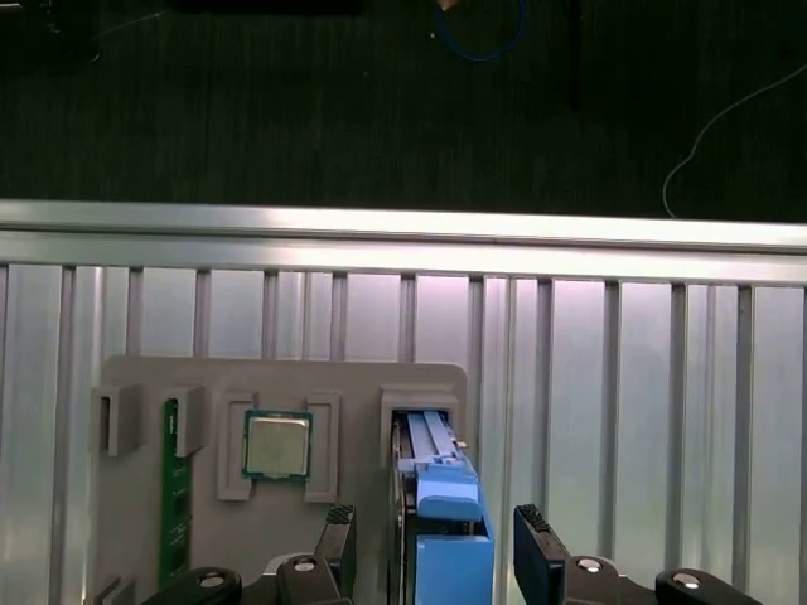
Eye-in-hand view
How far away does the green memory stick sit from the point where this was shot?
About 263 mm.
How far does the disk lie from the point of view of this shot?
About 128 mm.
What distance is the square metal-topped processor chip from the camera at?
About 266 mm.
I'm curious how wide the square metal-topped processor chip is.
About 36 mm.
How far is the pale grey moulded holder at (366, 380) to the square metal-topped processor chip at (278, 444)?
About 58 mm.
Judging from the image, how far is the green memory stick at (177, 492) from the disk at (440, 499)?
About 194 mm.
